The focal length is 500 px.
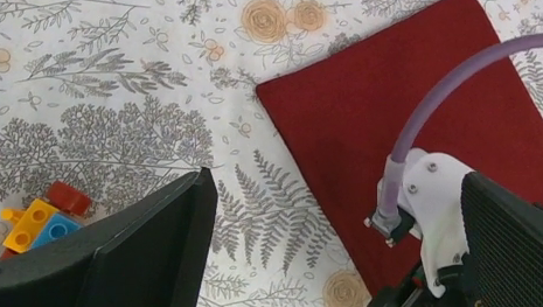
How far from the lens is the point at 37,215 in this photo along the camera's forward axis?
335mm

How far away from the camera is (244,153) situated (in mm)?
406

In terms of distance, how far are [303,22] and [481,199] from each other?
33.5 cm

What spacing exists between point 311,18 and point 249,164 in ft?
0.46

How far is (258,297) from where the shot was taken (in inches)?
15.77

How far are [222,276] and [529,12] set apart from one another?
0.42 metres

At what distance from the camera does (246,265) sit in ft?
1.31

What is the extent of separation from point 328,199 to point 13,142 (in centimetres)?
23.2

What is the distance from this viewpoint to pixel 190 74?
1.308 ft

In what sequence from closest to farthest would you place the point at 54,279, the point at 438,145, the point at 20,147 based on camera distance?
the point at 54,279 → the point at 20,147 → the point at 438,145

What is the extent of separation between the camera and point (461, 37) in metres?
0.47

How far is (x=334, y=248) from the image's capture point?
1.385 feet

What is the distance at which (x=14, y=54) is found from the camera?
36.5cm

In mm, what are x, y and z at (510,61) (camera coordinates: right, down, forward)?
(250, -96, 491)

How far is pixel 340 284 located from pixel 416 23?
0.25m

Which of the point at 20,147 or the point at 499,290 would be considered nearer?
the point at 499,290

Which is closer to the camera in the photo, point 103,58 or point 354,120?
point 103,58

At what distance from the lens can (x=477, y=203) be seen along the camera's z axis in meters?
0.12

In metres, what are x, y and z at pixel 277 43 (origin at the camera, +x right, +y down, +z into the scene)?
(0.006, -0.093, 0.422)

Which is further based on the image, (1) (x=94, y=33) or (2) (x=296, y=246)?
(2) (x=296, y=246)

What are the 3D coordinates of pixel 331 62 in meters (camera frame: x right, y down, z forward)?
(0.053, -0.079, 0.431)

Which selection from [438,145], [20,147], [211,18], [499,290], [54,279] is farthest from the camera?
[438,145]

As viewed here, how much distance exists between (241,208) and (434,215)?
0.563 feet
